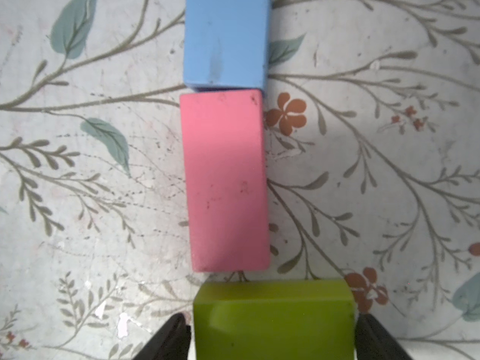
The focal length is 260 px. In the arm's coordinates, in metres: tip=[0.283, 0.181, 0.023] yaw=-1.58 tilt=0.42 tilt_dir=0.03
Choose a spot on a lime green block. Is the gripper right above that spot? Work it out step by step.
Lime green block: at (273, 329)
Where the gripper would land: (275, 328)
Gap right in the picture ≈ -0.001 m
Gap up in the picture ≈ 0.001 m
Picture right, in the arm's axes = (cos(yaw), sin(yaw)) = (cos(-1.58), sin(-1.58)) = (-0.009, -1.000)
Picture up, in the arm's axes = (-sin(yaw), cos(yaw)) = (1.000, -0.009)
Move = gap right · picture right + gap up · picture up = -0.001 · (-0.009, -1.000) + 0.001 · (1.000, -0.009) = (0.001, 0.001) m
Goal = tip + move = (0.283, 0.181) + (0.001, 0.001) = (0.284, 0.182) m
Length of the move = √(0.001² + 0.001²) = 0.001 m
Lined up (within 0.02 m)? 0.001 < 0.02, so yes
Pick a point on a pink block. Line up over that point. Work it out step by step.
Pink block: at (224, 180)
Where the gripper would land: (275, 328)
Gap right in the picture ≈ -0.019 m
Gap up in the picture ≈ 0.052 m
Picture right, in the arm's axes = (cos(yaw), sin(yaw)) = (cos(-1.58), sin(-1.58)) = (-0.009, -1.000)
Picture up, in the arm's axes = (-sin(yaw), cos(yaw)) = (1.000, -0.009)
Move = gap right · picture right + gap up · picture up = -0.019 · (-0.009, -1.000) + 0.052 · (1.000, -0.009) = (0.052, 0.019) m
Goal = tip + move = (0.283, 0.181) + (0.052, 0.019) = (0.335, 0.200) m
Length of the move = √(0.052² + 0.019²) = 0.055 m
Lined up to begin with (within 0.02 m)? 0.055 ≥ 0.02, so no
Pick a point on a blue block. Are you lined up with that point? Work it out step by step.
Blue block: at (226, 22)
Where the gripper would land: (275, 328)
Gap right in the picture ≈ -0.018 m
Gap up in the picture ≈ 0.102 m
Picture right, in the arm's axes = (cos(yaw), sin(yaw)) = (cos(-1.58), sin(-1.58)) = (-0.009, -1.000)
Picture up, in the arm's axes = (-sin(yaw), cos(yaw)) = (1.000, -0.009)
Move = gap right · picture right + gap up · picture up = -0.018 · (-0.009, -1.000) + 0.102 · (1.000, -0.009) = (0.102, 0.017) m
Goal = tip + move = (0.283, 0.181) + (0.102, 0.017) = (0.385, 0.198) m
Length of the move = √(0.102² + 0.017²) = 0.103 m
Lined up (within 0.02 m)? 0.103 ≥ 0.02, so no
